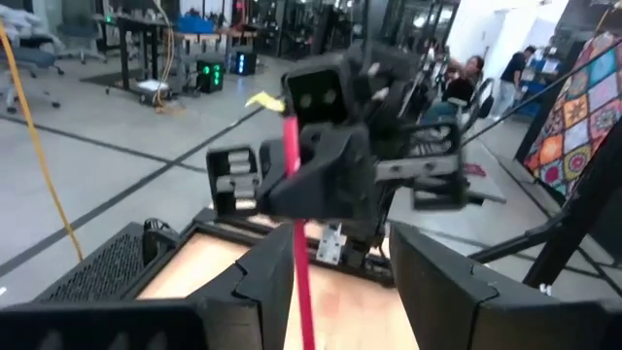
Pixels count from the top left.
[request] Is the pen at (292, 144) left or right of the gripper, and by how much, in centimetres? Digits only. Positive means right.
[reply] -2.1
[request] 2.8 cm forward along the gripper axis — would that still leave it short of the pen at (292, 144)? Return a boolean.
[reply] true
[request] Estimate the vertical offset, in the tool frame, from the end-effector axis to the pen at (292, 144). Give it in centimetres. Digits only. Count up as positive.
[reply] 1.7
